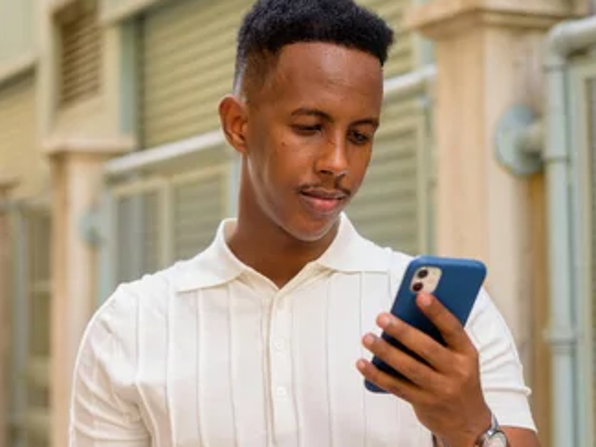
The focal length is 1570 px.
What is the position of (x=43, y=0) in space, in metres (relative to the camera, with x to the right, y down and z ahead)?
(-1.80, -1.57, 11.03)

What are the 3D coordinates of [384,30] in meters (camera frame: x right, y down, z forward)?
(0.11, -0.25, 2.03)

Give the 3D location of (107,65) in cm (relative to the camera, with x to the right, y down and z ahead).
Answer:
(-119, -99, 980)

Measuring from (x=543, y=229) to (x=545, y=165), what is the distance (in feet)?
0.61

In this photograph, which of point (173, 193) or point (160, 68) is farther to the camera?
point (160, 68)

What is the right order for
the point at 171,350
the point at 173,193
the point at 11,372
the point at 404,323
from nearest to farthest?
the point at 404,323, the point at 171,350, the point at 173,193, the point at 11,372

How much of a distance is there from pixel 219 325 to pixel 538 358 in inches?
95.4

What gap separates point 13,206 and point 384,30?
24.5ft

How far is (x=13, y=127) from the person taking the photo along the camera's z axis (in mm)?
12052

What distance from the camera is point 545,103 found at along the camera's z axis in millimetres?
4279

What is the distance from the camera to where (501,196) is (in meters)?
4.33

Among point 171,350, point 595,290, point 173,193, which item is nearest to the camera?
point 171,350

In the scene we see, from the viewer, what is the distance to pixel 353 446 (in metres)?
1.97

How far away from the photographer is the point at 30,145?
11706 mm

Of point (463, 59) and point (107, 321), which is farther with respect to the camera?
point (463, 59)

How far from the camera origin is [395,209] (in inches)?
221

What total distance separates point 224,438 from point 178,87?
718 centimetres

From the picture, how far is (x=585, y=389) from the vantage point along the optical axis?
418 cm

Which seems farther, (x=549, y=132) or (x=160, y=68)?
(x=160, y=68)

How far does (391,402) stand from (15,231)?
7479 millimetres

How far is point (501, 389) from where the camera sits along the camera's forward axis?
1.97 metres

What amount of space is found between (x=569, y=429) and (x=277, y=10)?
8.03 feet

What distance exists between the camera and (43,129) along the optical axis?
11062mm
